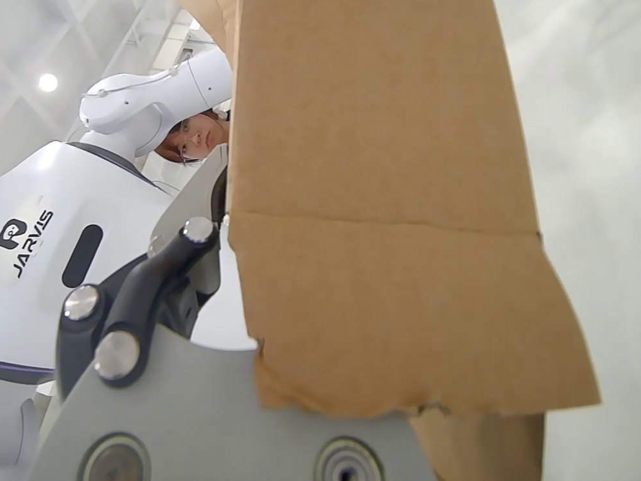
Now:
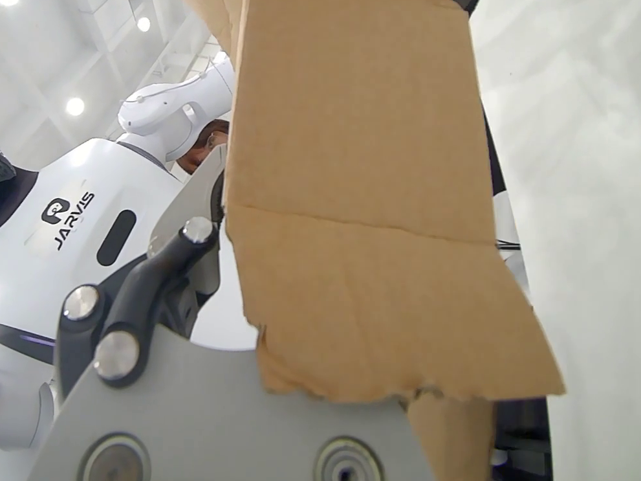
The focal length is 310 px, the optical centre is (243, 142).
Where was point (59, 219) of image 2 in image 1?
[17, 243]
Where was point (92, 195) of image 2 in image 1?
[50, 213]
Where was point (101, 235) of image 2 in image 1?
[65, 256]
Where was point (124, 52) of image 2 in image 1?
[95, 22]
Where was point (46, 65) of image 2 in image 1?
[12, 40]
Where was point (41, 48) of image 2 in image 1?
[5, 22]
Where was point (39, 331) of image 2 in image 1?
[7, 359]
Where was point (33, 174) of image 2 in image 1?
out of view
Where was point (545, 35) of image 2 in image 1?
[537, 23]
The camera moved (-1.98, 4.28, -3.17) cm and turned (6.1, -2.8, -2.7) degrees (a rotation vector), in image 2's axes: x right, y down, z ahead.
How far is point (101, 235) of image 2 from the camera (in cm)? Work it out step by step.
Match in image 1: (65, 256)
Lens distortion: small
With the camera's turn undone = (65, 256) rotated by (-6.1, 2.8, 2.7) degrees = (71, 283)
Shift in y = 283 - 235 = 48 px
Pixels from centre = 283 - 142 = 141 px
Depth = (focal length * move down - pixels from centre * move ahead) / shift = (310 * 4.28 - 141 * (-3.17)) / 48 = (1326.8 - (-446.97)) / 48 = 1773.77 / 48 = 37.0 cm
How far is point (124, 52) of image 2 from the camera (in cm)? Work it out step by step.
Match in image 1: (95, 22)
Lens distortion: small
With the camera's turn undone = (95, 22) rotated by (-6.1, 2.8, 2.7) degrees = (123, 55)
Shift in y = 55 - 52 = 3 px, too small to triangulate
Estimated depth ≈ 525.1 cm
